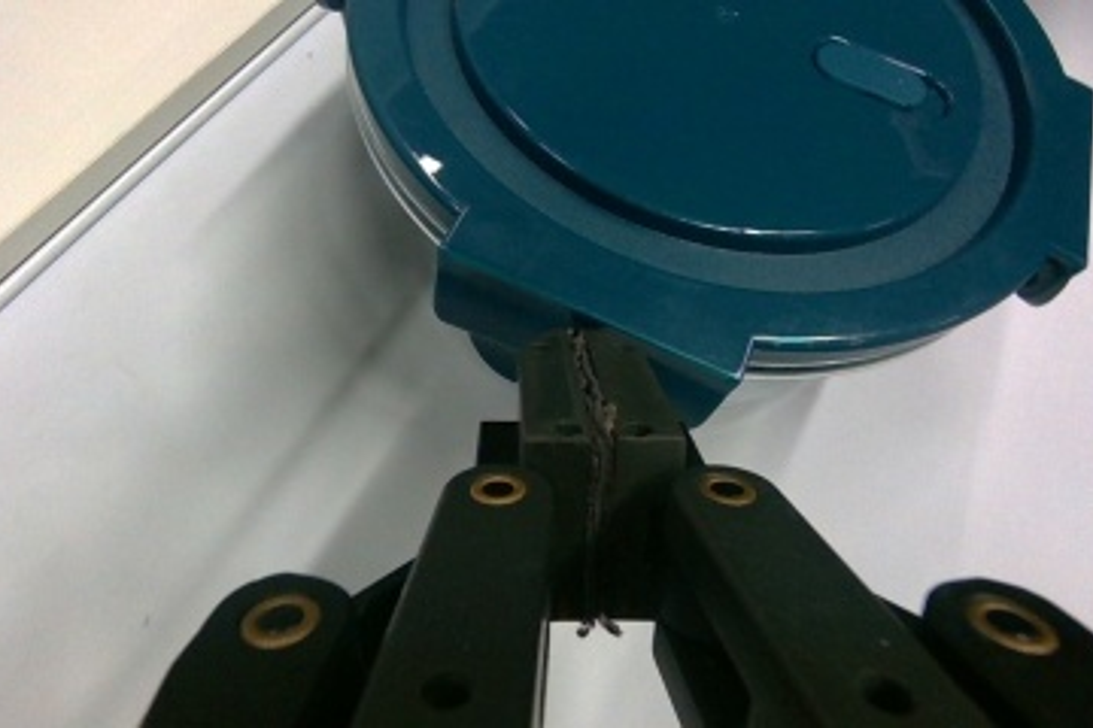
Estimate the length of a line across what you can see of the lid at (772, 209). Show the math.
Real span ~ 11.2 cm
Opposite edges: (411, 209), (1085, 209)
Span in pixels = 1085 - 411 = 674 px
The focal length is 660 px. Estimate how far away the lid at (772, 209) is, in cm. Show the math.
Depth = focal length * real span / span in pixels = 660 * 11.2 / 674 = 11.0 cm
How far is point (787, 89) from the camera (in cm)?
11.4
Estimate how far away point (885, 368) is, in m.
0.18
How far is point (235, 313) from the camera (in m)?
0.17
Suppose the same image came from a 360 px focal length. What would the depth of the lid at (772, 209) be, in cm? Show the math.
Depth = focal length * real span / span in pixels = 360 * 11.2 / 674 = 6.0 cm
